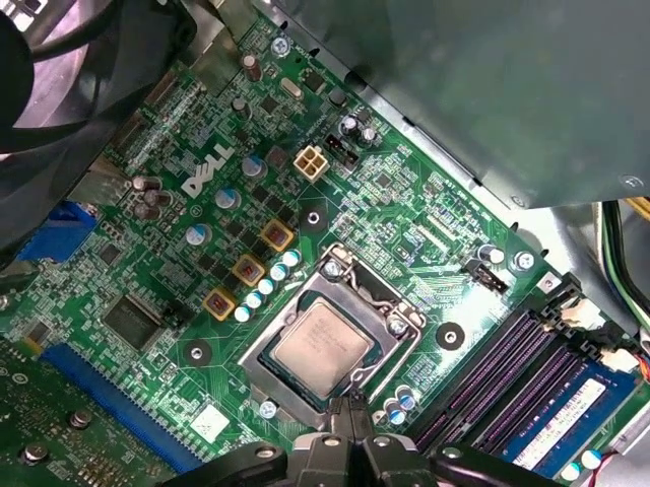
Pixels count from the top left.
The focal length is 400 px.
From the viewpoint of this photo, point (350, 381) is 6.5 inches away.
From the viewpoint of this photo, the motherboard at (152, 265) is 6.6 inches away.
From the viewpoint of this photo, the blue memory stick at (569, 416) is 5.8 inches away.
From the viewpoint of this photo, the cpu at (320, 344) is 6.4 inches away.
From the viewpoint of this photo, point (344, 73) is 6.8 inches away.
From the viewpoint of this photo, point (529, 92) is 3.9 inches away.
